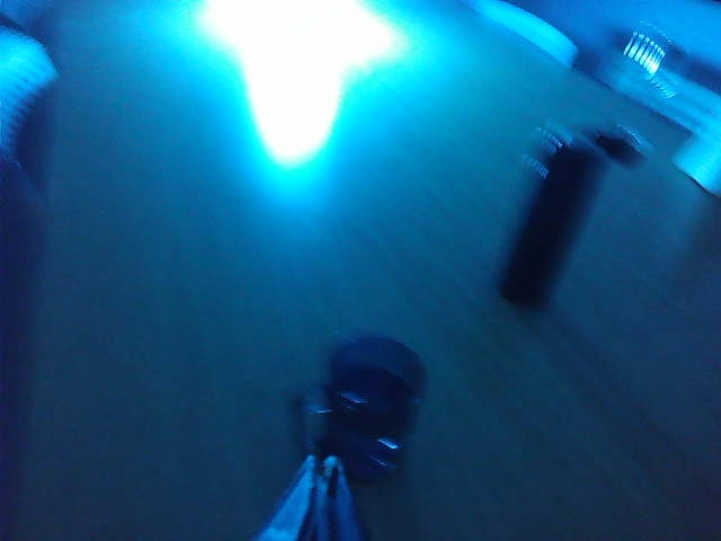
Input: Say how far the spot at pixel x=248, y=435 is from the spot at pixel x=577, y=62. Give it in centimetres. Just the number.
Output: 150.6
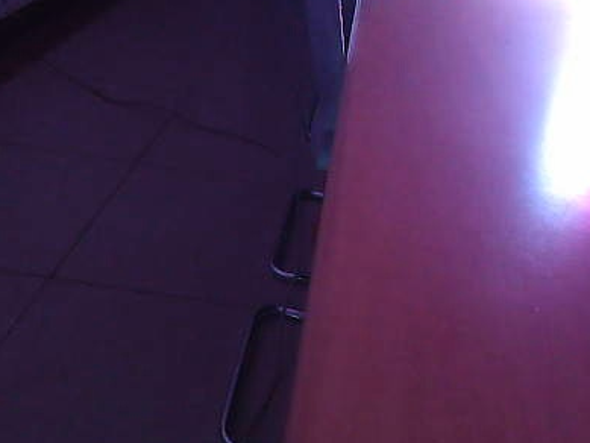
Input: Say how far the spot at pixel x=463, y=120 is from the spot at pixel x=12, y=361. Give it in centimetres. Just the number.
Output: 109.2
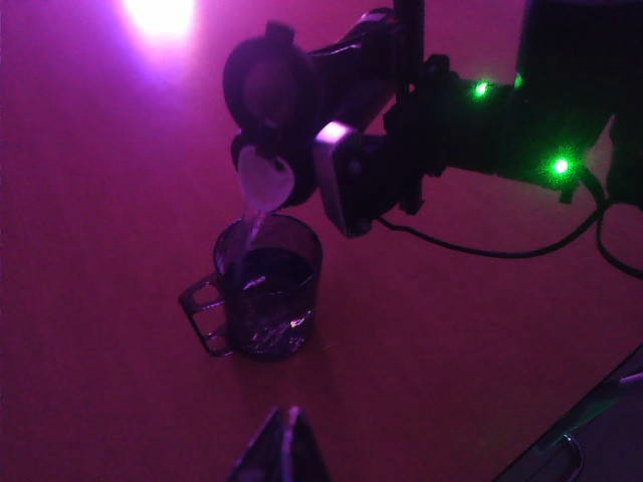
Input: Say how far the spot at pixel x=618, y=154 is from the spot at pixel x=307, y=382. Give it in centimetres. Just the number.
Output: 26.2
